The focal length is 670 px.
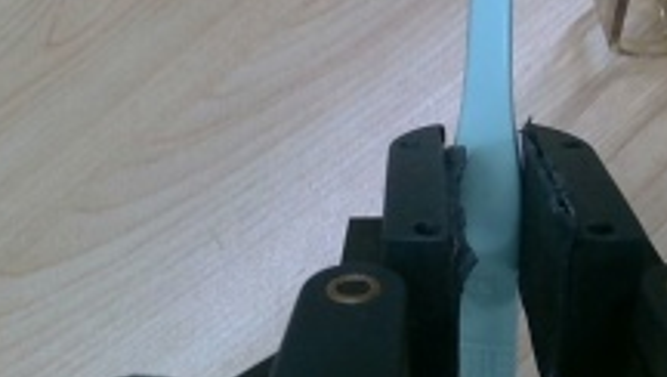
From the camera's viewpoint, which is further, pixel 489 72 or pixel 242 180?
pixel 242 180

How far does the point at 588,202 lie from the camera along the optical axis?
8.1 cm

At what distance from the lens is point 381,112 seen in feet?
0.671

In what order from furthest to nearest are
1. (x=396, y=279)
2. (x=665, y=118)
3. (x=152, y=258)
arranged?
(x=152, y=258) > (x=665, y=118) > (x=396, y=279)

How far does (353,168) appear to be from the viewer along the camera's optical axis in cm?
20.4

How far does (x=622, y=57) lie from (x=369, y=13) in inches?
3.14

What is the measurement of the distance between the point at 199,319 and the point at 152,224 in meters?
0.033

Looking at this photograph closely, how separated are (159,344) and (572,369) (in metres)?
0.153

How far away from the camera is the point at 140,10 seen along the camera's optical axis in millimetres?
224

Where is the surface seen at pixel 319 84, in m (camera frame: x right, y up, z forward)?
(-0.004, 0.033, 0.209)

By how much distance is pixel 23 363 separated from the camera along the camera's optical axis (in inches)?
8.44

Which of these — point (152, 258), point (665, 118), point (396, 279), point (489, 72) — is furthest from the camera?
point (152, 258)

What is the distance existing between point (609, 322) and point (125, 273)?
0.166 meters

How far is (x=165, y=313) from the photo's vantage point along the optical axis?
20.9 centimetres

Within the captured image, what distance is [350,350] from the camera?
0.209 ft

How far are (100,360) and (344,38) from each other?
0.121 meters

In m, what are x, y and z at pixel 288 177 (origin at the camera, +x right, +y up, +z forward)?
(-0.013, 0.004, 0.207)

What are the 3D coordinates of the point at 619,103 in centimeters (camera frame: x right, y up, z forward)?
(8.6, 2.5, 19.1)

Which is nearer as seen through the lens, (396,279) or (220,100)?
(396,279)

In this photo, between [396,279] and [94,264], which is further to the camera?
[94,264]

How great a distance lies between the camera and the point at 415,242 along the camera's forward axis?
0.077 m

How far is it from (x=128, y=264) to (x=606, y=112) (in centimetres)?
15.2

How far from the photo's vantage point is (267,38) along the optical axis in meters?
0.215
